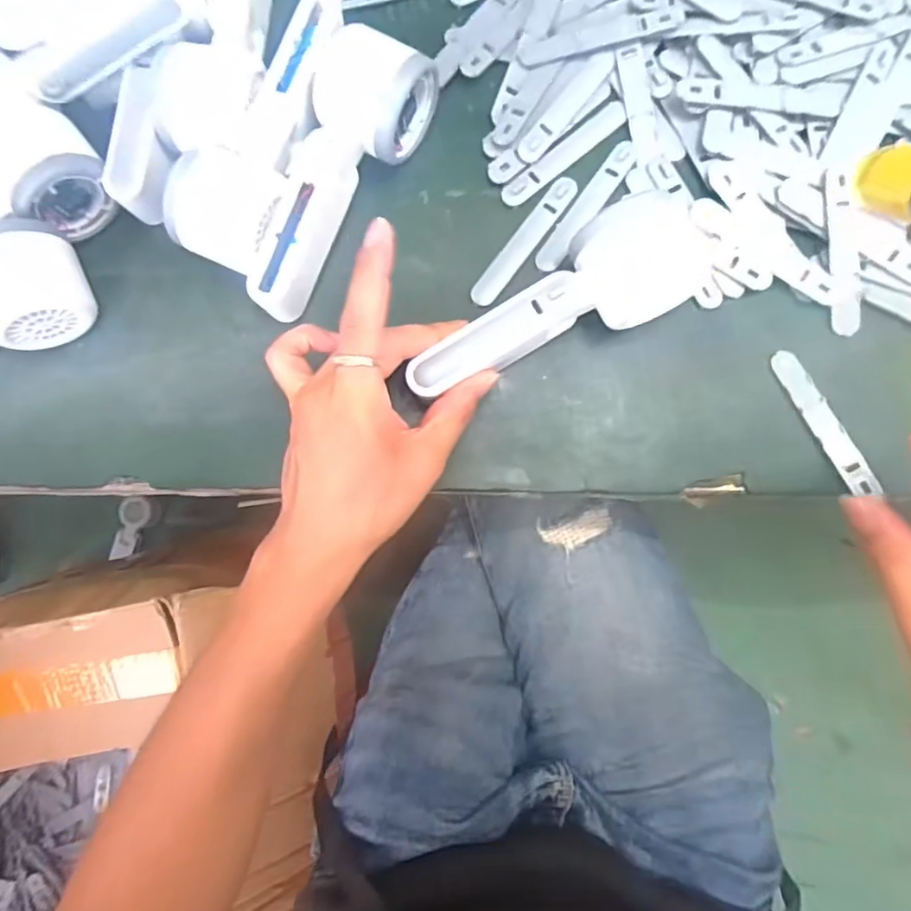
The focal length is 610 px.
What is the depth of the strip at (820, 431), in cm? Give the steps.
Edges: (776, 351), (869, 495)
Physical size ≈ 9.5 cm
Size in pixels = √((869 - 776)² + (495 - 351)²) = 171 px
Distance from the camera = focal length · physical size / size in pixels = 610 · 9.5 / 171 = 33.9 cm
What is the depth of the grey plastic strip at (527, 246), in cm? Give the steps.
Edges: (572, 179), (475, 304)
Physical size ≈ 9.4 cm
Size in pixels = √((572 - 475)² + (304 - 179)²) = 158 px
Distance from the camera = focal length · physical size / size in pixels = 610 · 9.4 / 158 = 36.3 cm
